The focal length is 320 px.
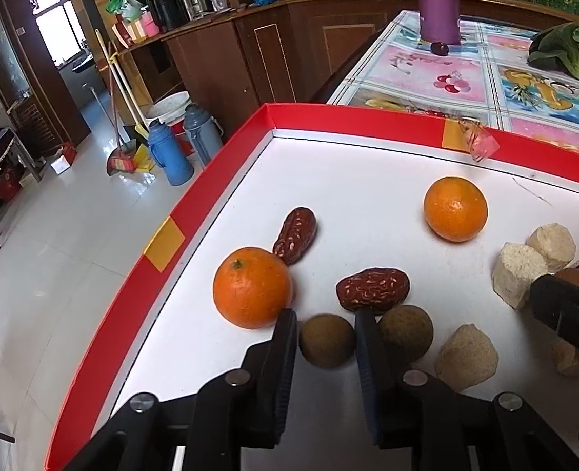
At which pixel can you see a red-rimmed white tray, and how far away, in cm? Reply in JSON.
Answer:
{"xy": [204, 189], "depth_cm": 17.6}

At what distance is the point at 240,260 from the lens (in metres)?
0.124

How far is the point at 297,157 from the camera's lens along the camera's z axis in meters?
0.210

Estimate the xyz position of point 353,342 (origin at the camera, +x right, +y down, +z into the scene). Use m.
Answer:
(0.023, 0.040, 0.110)

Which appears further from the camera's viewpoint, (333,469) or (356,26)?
(356,26)

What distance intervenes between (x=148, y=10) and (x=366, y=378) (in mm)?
1731

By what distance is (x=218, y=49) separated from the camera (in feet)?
3.994

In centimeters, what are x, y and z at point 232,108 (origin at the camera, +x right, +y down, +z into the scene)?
(-29.7, -63.0, 147.2)

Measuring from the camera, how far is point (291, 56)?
1.282 metres

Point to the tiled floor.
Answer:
[35, 261]

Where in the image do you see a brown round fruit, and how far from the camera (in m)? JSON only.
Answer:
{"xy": [327, 348], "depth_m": 0.106}

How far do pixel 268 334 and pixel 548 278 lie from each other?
11.8 centimetres

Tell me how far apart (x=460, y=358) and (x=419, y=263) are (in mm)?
55

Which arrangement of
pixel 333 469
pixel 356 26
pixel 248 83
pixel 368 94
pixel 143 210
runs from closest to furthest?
1. pixel 333 469
2. pixel 368 94
3. pixel 356 26
4. pixel 248 83
5. pixel 143 210

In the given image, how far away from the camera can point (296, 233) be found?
0.149m

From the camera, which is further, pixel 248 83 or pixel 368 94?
pixel 248 83

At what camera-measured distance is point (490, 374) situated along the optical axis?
3.65 inches

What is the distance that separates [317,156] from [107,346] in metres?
0.170

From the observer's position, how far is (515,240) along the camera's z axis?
13.7 centimetres

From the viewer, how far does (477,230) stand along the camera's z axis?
13.0 centimetres
